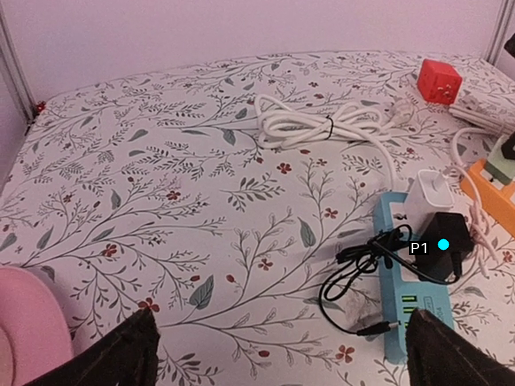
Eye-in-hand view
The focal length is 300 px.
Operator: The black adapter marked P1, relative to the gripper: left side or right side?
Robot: right
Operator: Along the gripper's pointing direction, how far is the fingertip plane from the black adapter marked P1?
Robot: 3.4 inches
